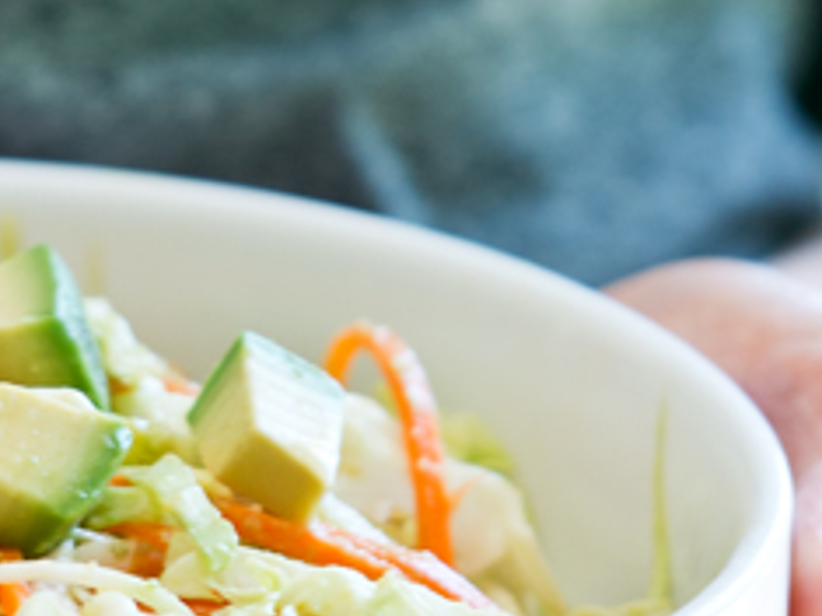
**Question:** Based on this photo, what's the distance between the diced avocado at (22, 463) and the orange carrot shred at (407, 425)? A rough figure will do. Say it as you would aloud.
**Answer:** three inches

